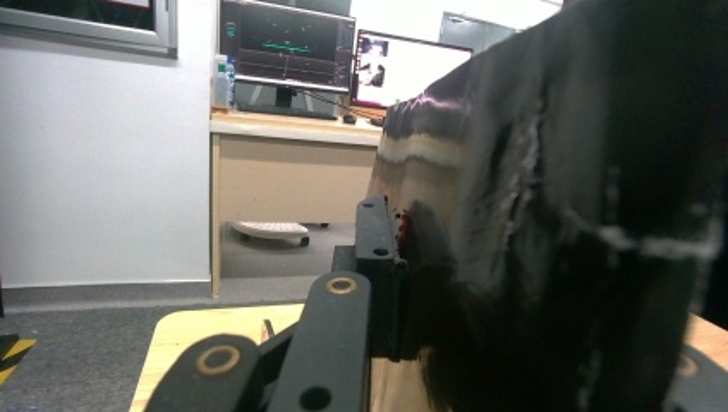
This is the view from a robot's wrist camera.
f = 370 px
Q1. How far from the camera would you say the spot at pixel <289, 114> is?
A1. Depth: 166.0 centimetres.

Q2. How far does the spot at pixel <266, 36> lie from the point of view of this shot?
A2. Maybe 167.4 centimetres.

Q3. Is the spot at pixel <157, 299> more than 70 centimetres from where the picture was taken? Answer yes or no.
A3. yes

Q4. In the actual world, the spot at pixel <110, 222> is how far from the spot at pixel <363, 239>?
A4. Roughly 155.2 centimetres.

